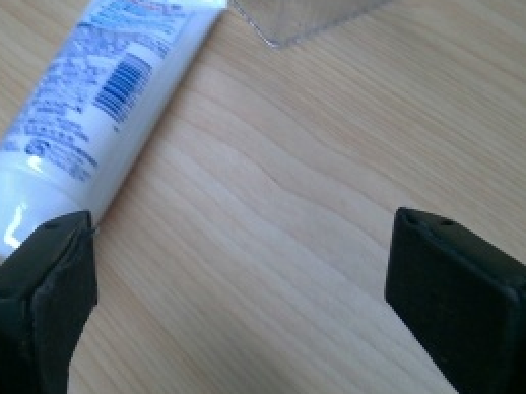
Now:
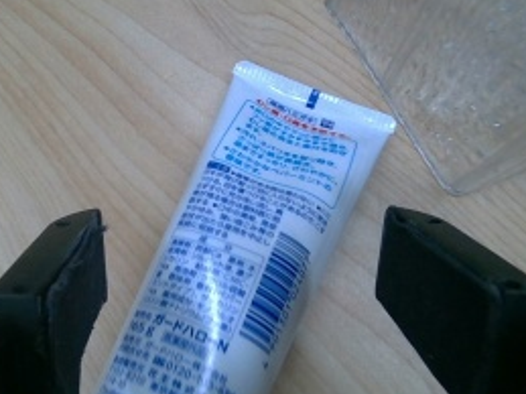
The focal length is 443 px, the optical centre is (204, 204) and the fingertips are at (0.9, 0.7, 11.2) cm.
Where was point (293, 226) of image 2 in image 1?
[138, 50]
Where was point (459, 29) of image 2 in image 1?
out of view
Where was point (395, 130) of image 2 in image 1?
[226, 6]
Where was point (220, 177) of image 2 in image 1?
[84, 30]
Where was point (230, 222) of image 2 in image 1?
[90, 50]
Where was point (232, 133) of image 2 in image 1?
[97, 8]
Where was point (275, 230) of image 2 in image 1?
[123, 51]
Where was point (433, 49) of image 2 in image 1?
out of view
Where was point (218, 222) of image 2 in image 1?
[81, 51]
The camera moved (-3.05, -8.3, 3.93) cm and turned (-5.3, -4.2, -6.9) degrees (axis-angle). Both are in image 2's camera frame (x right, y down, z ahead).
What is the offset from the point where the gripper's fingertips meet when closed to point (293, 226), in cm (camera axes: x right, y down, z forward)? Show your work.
Match in image 1: (138, 50)
Lens distortion: small
With the camera's turn undone = (138, 50) rotated by (5.3, 4.2, 6.9) degrees = (191, -1)
Disparity in y = -1 − 226 = -227 px
Pixels from centre = -1 − 204 = -205 px
Depth = (focal length × move down − pixels from centre × move ahead) / disparity = (443 × (-8.3) − (-205) × 3.93) / (-227) = (-3676.9 − (-805.65)) / (-227) = -2871.25 / (-227) = 12.6 cm
Right of the camera = (x − centre x) × depth / focal length = (293 − 204) × 12.6 / 443 = 2.5 cm
Down from the camera = (y − centre y) × depth / focal length = (226 − 204) × 12.6 / 443 = 0.6 cm
Offset = (right, down, depth) − fingertips = (2.5, 0.6, 12.6) − (0.9, 0.7, 11.2) = (1.6, -0.1, 1.4) cm
Would the fingertips close on that exact spot? maybe
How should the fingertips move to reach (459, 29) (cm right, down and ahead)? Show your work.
Match in image 1: out of view, so can't triangulate
Depth by eye ≈ 12.0 cm
Right of the camera = (x − centre x) × depth / focal length = (459 − 204) × 12.0 / 443 = 6.9 cm
Down from the camera = (y − centre y) × depth / focal length = (29 − 204) × 12.0 / 443 = -4.7 cm
Offset = (right, down, depth) − fingertips = (6.9, -4.7, 12.0) − (0.9, 0.7, 11.2) = (6.0, -5.4, 0.8) cm
Would the fingertips close on that exact spot? no
